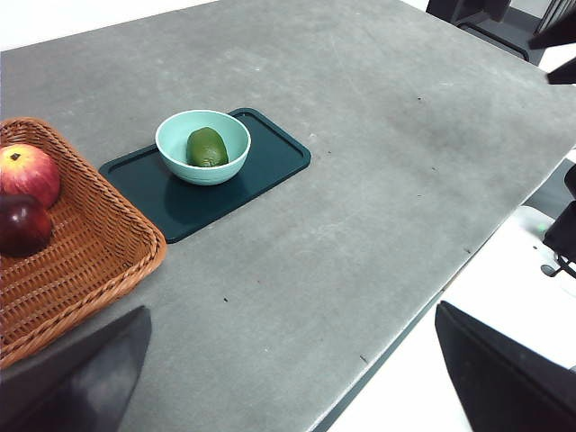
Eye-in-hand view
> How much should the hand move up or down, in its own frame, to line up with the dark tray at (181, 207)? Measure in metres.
0.102 metres down
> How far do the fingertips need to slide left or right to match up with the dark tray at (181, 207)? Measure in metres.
0.147 metres to the left
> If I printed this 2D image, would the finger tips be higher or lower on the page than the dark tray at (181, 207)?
lower
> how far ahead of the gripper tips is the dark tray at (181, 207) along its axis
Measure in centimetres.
39.1 centimetres
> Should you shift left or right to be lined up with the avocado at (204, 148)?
left
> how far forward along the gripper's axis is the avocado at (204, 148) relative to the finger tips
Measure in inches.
16.9 inches
